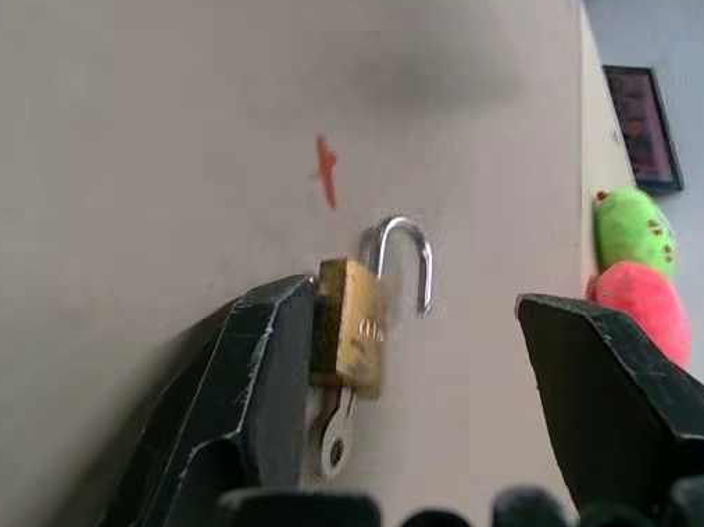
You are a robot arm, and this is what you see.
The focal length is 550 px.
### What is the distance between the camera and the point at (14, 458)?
Depth: 6.4 cm.

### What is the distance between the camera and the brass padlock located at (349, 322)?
Depth: 11.4 cm.

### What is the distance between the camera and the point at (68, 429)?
Depth: 6.9 cm.

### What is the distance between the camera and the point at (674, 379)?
Depth: 6.7 cm.

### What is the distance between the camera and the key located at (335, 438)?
Depth: 11.4 cm.

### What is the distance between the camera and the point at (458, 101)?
Depth: 20.7 cm.

